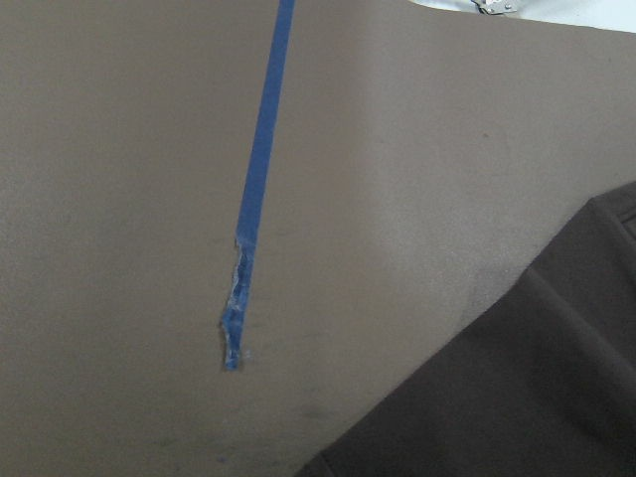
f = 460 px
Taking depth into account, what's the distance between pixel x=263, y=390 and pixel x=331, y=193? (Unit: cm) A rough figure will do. Around 10 centimeters.
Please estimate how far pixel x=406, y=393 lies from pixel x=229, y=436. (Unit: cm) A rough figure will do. ~7 centimeters
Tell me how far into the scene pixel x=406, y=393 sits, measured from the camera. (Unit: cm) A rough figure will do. Roughly 18 centimeters.
